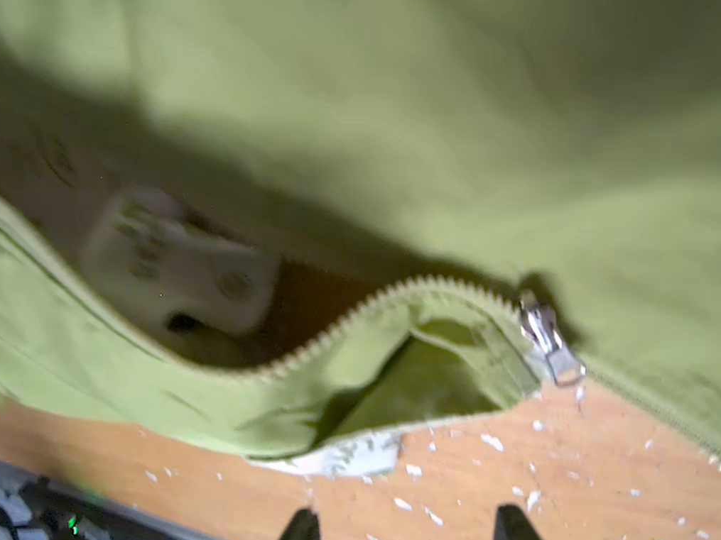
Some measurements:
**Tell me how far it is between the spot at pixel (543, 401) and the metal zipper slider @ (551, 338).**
~3.8 centimeters.

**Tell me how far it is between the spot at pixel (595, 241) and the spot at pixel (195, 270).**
~12.6 centimeters.

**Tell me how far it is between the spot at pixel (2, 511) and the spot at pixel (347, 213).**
~55.2 centimeters.

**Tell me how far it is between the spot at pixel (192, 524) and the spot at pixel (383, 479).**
~21.2 centimeters.

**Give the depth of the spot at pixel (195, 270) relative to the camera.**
~16.3 centimeters.

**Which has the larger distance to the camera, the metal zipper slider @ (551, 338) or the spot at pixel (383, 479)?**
The spot at pixel (383, 479).

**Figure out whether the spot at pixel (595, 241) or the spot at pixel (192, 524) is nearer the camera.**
The spot at pixel (595, 241).

